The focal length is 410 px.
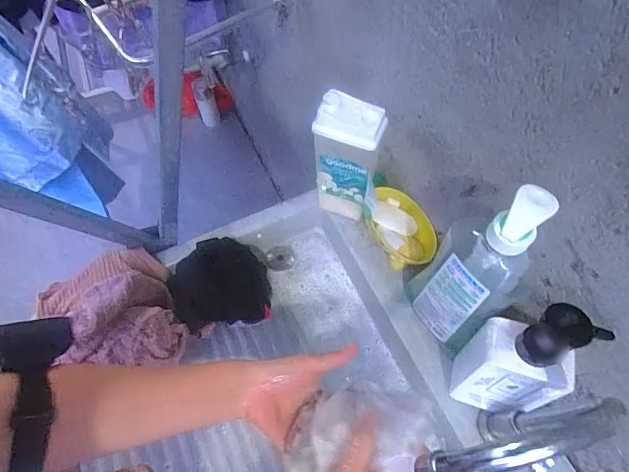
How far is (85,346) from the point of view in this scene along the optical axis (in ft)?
1.580

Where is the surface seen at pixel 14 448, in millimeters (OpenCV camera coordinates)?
(-228, 162, 311)

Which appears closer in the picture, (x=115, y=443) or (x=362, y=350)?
(x=115, y=443)

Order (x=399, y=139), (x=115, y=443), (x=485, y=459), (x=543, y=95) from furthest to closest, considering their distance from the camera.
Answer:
(x=399, y=139) > (x=115, y=443) > (x=543, y=95) > (x=485, y=459)

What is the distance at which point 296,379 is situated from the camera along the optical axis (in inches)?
16.91

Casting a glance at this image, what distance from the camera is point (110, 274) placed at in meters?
0.546

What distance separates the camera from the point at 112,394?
0.354m

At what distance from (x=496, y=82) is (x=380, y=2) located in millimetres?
192

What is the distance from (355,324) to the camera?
2.021 feet

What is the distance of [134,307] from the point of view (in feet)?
1.731

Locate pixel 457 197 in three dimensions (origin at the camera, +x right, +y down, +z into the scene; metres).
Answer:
(0.166, -0.045, 0.476)

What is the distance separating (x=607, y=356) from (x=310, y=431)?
27.8 cm

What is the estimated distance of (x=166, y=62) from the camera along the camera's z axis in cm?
132.1

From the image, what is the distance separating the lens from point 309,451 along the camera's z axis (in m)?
0.378

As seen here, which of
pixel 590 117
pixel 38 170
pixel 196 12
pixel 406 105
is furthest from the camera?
pixel 196 12

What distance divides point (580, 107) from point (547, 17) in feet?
0.225

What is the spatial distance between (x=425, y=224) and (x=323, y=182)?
0.536ft

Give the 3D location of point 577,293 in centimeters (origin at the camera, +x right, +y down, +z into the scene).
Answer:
(23.5, 5.1, 36.5)

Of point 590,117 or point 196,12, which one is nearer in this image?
point 590,117

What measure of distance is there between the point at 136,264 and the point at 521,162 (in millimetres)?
489

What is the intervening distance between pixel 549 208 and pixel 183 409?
1.173 feet

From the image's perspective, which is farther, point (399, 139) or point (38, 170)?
point (38, 170)

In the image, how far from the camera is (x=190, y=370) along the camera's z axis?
39.7 cm
